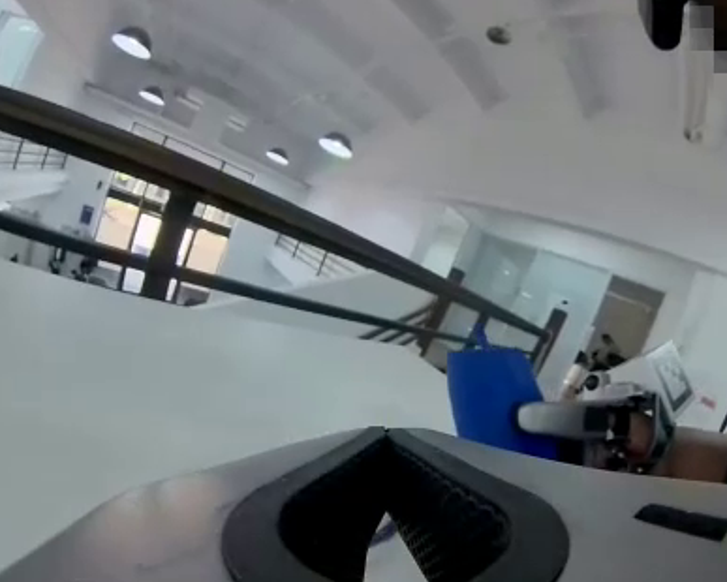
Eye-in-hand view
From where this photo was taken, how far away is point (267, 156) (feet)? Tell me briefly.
Looks like 22.1 ft.
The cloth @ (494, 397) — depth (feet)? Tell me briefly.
The depth is 0.7 ft.
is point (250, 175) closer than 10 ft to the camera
no
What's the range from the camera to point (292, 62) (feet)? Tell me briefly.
That's 13.6 ft.
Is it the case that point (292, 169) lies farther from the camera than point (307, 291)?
yes
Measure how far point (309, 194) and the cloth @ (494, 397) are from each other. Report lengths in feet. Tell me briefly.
Approximately 26.1 ft.
